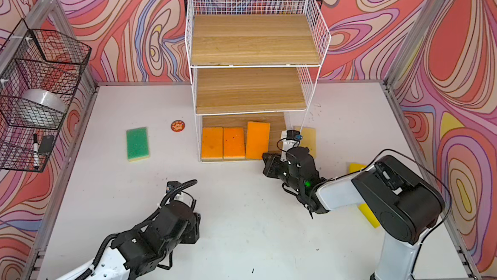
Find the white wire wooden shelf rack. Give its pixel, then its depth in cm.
(257, 56), 71.7 cm
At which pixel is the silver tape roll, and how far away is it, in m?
(43, 101), 0.744 m
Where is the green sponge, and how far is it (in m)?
(138, 147), 1.022 m
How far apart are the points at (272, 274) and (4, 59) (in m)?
0.85
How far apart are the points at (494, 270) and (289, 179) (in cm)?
56.6
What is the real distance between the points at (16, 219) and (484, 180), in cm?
122.4
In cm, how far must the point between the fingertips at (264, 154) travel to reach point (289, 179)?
16.4
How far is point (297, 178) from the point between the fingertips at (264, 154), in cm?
21.1
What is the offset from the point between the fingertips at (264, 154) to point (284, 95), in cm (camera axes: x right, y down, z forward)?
4.1, -17.6, -12.1
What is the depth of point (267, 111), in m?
0.83
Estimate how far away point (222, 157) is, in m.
0.99
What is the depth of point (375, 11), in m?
1.06
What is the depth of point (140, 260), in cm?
57.2
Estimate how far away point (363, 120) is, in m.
1.13
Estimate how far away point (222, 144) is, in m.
1.01
